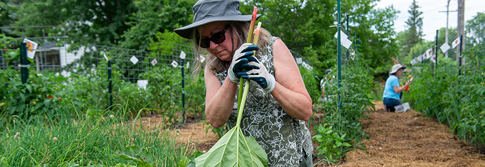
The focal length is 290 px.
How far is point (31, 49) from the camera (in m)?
4.508
